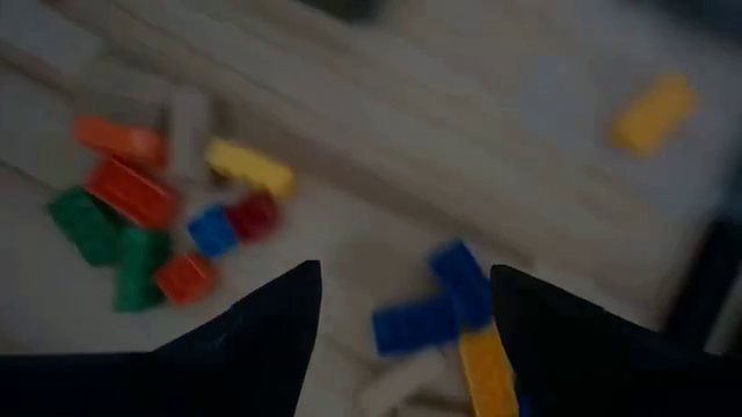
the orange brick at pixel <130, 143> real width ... 25 millimetres
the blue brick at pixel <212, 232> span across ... 33 millimetres
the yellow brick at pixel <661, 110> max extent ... 66 millimetres
